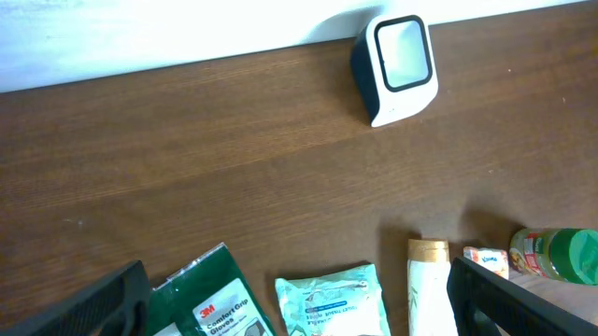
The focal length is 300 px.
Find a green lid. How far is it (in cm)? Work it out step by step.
Location: (574, 245)
Opposite edges: (573, 229), (573, 282)
Span in pixels = 282 - 229 = 53 px
True span: about 6.2 cm
Distance from the camera = focal length * true span / span in pixels = 300 * 6.2 / 53 = 35.1 cm
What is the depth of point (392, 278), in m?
0.394
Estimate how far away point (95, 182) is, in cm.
35.3
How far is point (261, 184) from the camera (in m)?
0.388
